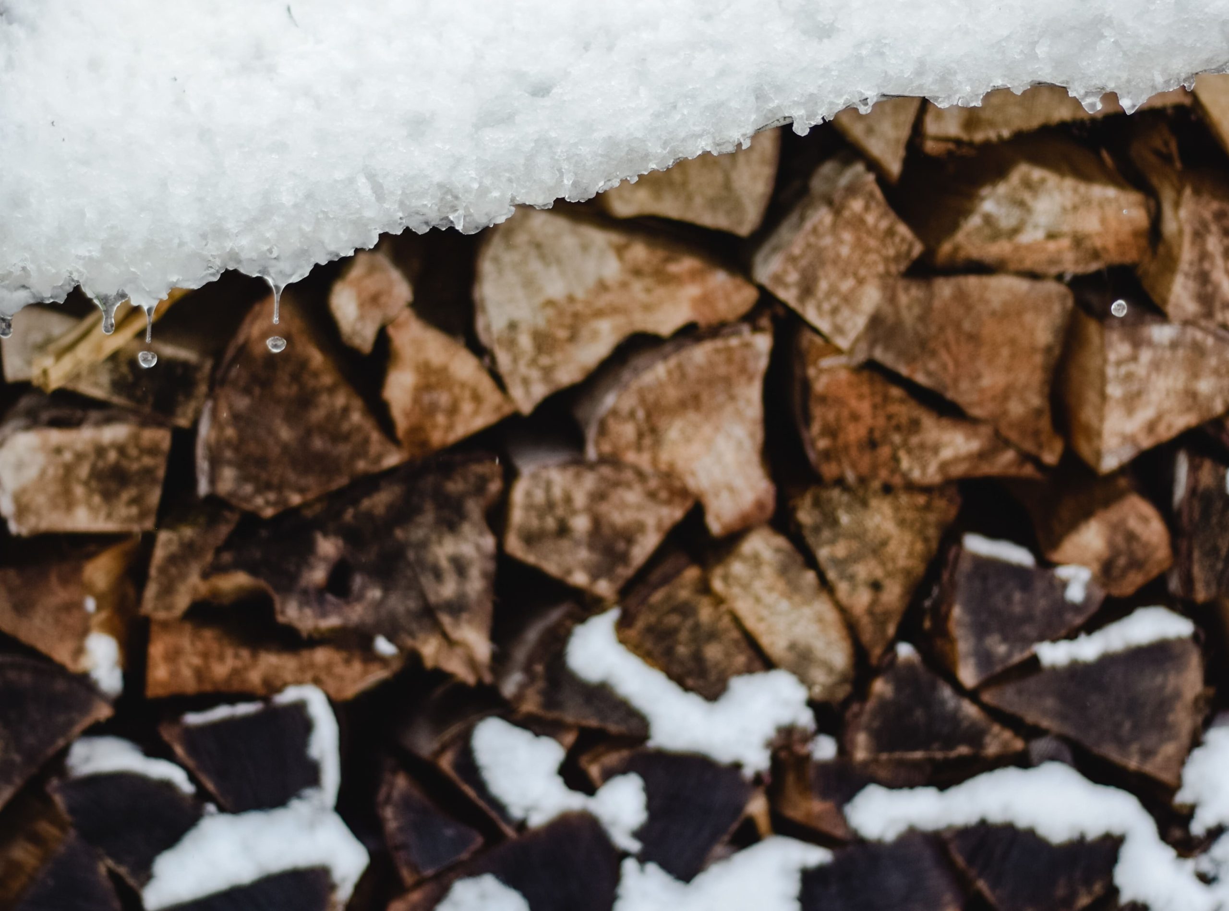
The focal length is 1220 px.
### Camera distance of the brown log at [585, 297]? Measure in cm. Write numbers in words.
sixty-four centimetres

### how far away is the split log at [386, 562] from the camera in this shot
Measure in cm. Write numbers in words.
sixty-seven centimetres

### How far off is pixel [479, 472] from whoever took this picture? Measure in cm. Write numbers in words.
sixty-six centimetres

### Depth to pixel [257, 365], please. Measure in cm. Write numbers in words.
sixty-two centimetres

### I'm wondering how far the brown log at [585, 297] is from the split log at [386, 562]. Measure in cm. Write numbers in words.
eighteen centimetres

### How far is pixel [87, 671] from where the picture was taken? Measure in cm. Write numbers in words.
sixty-six centimetres

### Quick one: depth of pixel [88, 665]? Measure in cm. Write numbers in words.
sixty-six centimetres

